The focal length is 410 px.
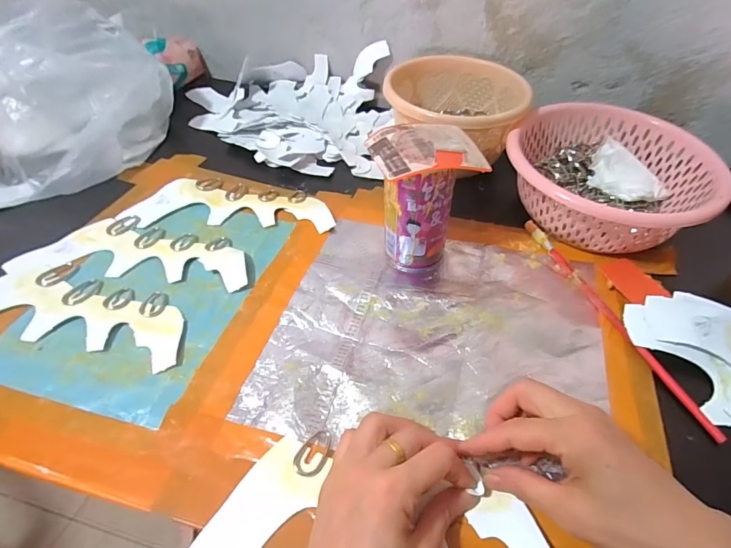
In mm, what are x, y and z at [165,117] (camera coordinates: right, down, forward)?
(-263, -208, 582)

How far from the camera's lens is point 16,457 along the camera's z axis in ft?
0.99

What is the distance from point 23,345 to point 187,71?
1.619 ft

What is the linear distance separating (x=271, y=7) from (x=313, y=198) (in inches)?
13.70

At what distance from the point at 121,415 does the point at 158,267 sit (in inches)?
5.79

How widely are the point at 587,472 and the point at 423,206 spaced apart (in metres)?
0.23

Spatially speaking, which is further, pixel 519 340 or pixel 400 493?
pixel 519 340

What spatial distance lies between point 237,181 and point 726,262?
0.61 meters

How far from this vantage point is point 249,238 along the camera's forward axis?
1.465 feet

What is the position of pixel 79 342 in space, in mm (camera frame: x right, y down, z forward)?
(-228, 55, 360)

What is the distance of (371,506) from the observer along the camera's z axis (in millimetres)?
221

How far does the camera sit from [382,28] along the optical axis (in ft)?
1.89

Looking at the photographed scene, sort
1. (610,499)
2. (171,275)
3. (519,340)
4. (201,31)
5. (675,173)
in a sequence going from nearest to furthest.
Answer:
(610,499) < (519,340) < (171,275) < (675,173) < (201,31)

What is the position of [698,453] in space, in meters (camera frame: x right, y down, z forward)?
(0.257, 0.139, 0.291)

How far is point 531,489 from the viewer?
24.1cm

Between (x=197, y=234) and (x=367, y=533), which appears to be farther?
(x=197, y=234)

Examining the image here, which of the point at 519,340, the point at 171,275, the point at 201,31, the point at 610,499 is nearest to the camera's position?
the point at 610,499

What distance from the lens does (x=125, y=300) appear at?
0.39 meters

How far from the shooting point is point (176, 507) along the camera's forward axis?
0.923 feet

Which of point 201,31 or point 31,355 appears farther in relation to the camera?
point 201,31

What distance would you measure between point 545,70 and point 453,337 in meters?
0.41

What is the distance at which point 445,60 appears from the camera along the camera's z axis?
53.3cm

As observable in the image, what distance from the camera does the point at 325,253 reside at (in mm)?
428
